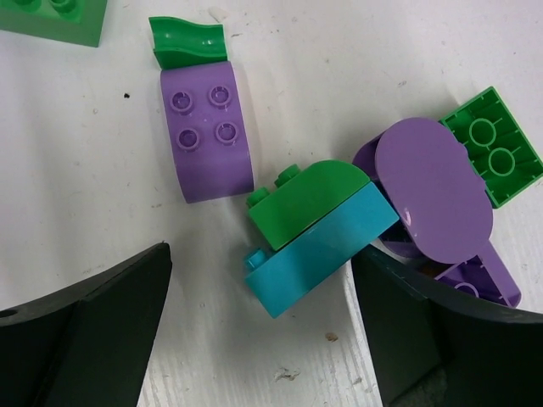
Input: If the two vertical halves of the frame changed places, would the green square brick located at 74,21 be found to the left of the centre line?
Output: No.
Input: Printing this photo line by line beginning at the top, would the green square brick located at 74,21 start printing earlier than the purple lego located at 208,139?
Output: Yes.
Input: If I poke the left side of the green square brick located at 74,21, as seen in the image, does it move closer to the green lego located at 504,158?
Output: Yes.
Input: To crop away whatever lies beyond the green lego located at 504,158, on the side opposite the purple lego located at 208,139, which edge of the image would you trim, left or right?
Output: Right.
